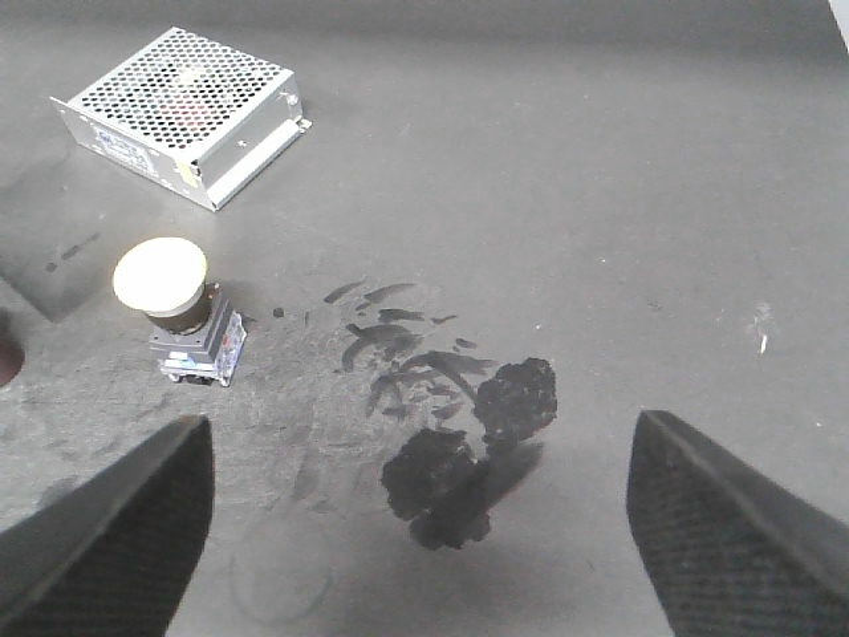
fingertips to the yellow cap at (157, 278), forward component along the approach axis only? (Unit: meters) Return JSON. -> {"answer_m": 0.171}
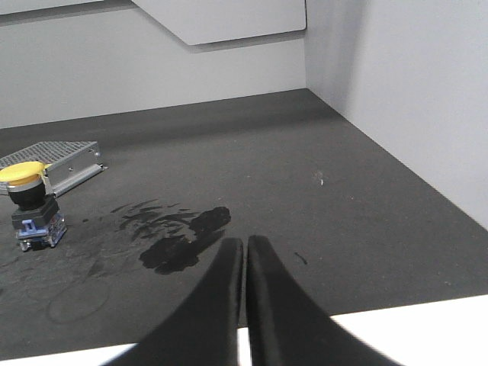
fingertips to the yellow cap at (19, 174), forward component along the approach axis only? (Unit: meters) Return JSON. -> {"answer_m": 0.211}
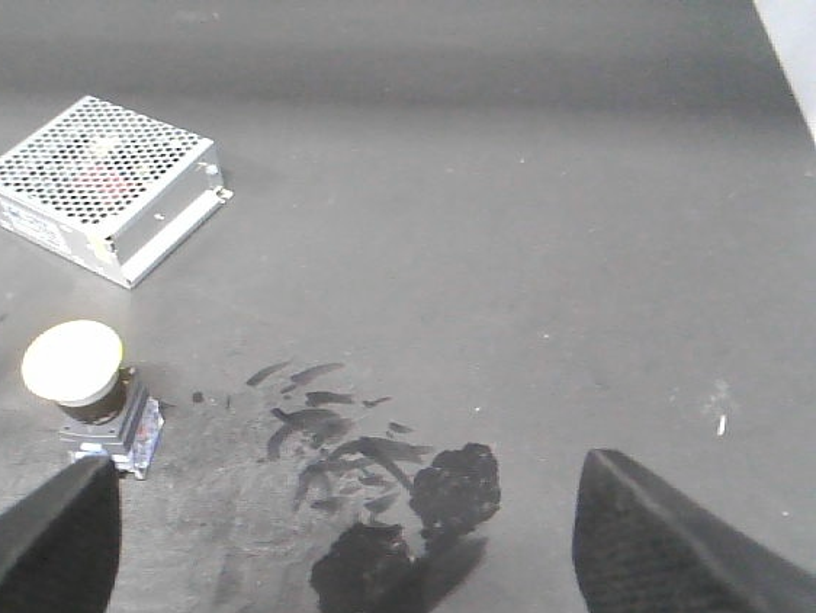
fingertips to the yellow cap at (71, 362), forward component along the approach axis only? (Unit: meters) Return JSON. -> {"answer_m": 0.171}
